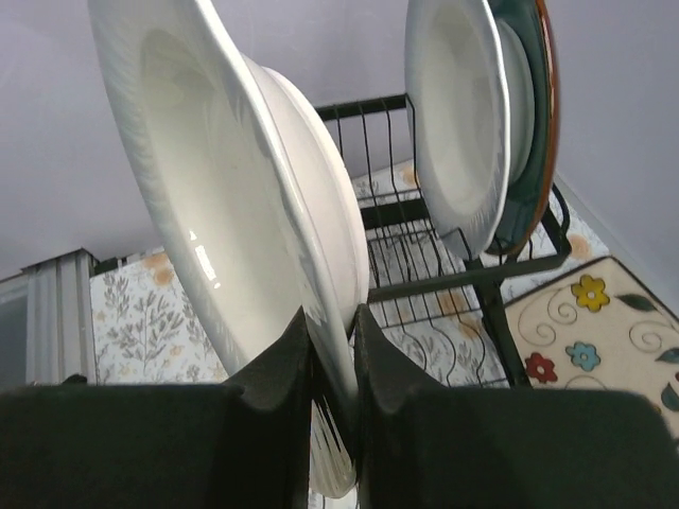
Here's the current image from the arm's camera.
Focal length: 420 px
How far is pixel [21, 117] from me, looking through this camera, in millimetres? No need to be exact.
448mm
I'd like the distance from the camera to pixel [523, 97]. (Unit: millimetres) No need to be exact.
215mm
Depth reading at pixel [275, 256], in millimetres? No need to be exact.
214mm
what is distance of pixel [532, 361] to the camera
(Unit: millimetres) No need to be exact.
494mm
